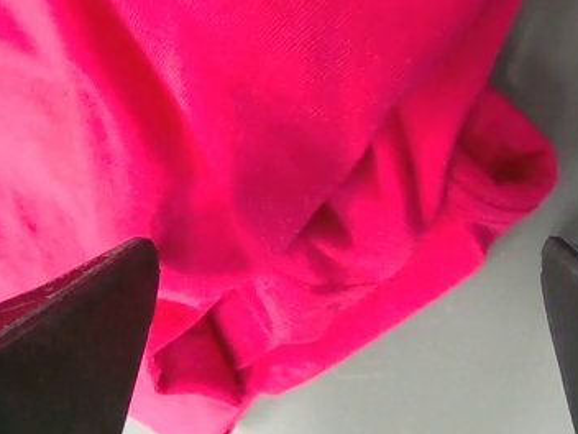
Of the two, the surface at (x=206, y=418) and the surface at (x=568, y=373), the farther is the surface at (x=206, y=418).
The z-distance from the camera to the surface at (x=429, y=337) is 0.18m.
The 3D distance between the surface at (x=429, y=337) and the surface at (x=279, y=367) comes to 0.04m.
